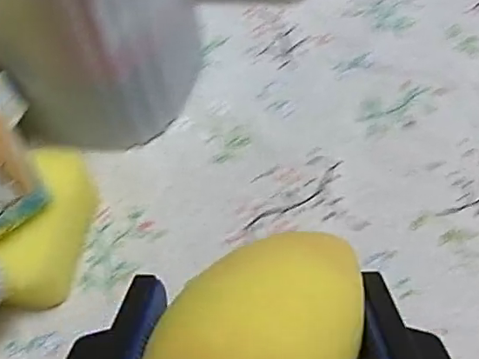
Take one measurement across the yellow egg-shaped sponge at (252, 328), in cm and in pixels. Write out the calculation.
Actual size ≈ 3.7 cm
Endpoints: (164, 314), (359, 346)
Apparent size = √((359 − 164)² + (346 − 314)²) = 198 px
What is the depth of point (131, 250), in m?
0.214
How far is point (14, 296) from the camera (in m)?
0.182
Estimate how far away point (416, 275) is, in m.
0.199
